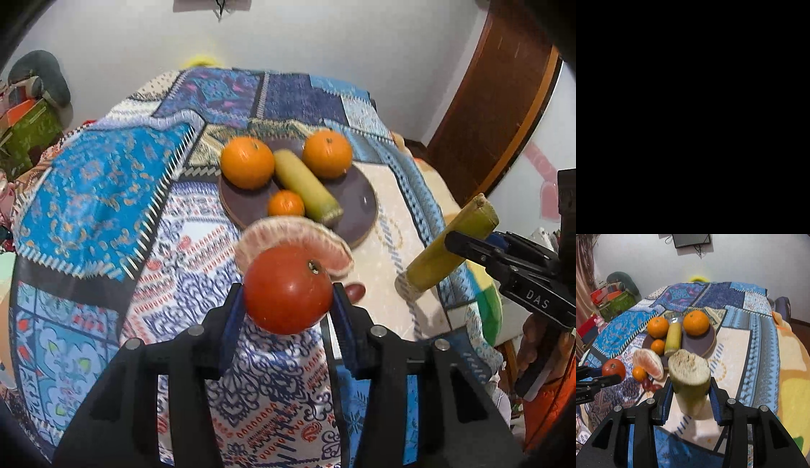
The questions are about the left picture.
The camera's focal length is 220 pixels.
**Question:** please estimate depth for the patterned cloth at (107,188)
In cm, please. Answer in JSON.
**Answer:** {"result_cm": 18.7}

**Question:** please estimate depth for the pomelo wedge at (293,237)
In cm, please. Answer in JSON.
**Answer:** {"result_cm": 18.2}

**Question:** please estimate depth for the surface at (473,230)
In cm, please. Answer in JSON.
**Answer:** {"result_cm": 12.9}

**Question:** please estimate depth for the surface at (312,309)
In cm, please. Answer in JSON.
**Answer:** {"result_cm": 9.7}

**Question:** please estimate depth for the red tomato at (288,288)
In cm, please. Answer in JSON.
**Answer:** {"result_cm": 9.5}

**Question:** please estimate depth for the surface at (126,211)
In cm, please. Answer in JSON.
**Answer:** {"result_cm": 19.6}

